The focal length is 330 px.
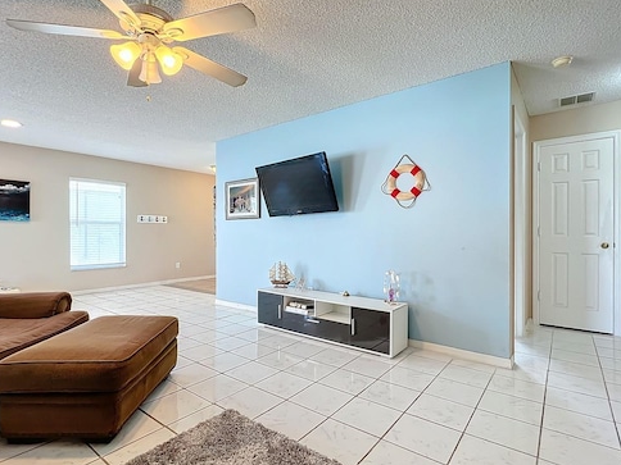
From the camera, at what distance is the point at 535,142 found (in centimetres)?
387

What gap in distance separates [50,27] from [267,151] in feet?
9.08

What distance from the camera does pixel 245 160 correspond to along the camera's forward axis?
4.52 meters

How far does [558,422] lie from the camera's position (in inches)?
74.6

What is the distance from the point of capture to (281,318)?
3548 millimetres

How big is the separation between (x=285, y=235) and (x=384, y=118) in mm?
1773

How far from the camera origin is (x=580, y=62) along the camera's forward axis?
8.64 ft

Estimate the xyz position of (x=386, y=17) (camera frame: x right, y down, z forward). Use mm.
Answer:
(470, -1339, 2054)

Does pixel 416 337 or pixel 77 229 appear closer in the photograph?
pixel 416 337

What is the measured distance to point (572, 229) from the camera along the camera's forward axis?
12.1 feet

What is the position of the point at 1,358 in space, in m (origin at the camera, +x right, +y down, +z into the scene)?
(-1.60, 0.65, 1.63)

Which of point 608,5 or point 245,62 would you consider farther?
point 245,62

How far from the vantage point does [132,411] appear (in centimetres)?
179

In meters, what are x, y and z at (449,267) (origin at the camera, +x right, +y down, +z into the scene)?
(1.21, 0.30, 2.90)

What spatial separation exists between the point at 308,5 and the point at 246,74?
1.03m

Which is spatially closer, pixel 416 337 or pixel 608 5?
pixel 608 5

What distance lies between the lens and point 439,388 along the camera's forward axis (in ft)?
7.46

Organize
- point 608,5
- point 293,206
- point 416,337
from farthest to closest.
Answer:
1. point 293,206
2. point 416,337
3. point 608,5

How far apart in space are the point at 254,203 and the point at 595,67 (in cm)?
362

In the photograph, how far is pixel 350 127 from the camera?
351 cm

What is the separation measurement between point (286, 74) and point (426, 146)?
140 cm

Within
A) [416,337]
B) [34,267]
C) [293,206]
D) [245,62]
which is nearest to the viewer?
[245,62]

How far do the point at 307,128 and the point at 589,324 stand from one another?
3.75m
